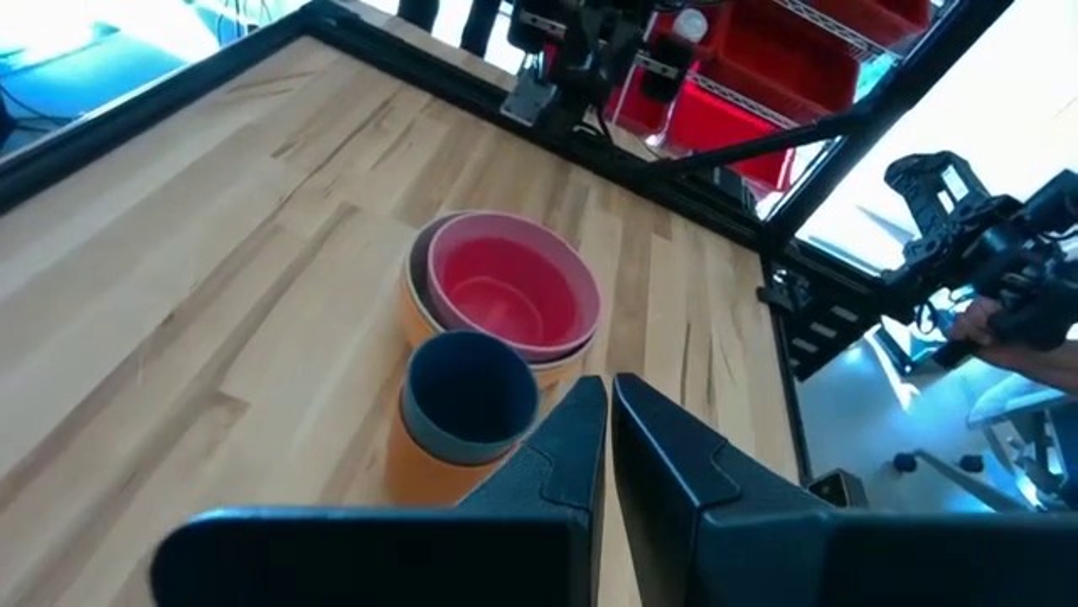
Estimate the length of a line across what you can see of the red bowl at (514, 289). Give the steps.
Real size ~ 14.9 cm
Opposite edges: (430, 250), (597, 318)
Size in pixels = sqrt((597 - 430)**2 + (318 - 250)**2) = 180 px
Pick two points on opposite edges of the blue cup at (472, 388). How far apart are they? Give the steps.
Real size ~ 8.1 cm
Opposite edges: (457, 464), (483, 333)
Size in pixels = sqrt((483 - 457)**2 + (464 - 333)**2) = 134 px
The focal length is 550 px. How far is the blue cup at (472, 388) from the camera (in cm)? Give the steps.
Distance = focal length * real size / size in pixels = 550 * 8.1 / 134 = 33.2 cm
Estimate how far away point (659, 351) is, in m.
0.607
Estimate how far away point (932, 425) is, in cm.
275.4
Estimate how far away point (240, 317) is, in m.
0.426
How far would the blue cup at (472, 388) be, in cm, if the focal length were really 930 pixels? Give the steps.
Distance = focal length * real size / size in pixels = 930 * 8.1 / 134 = 56.2 cm
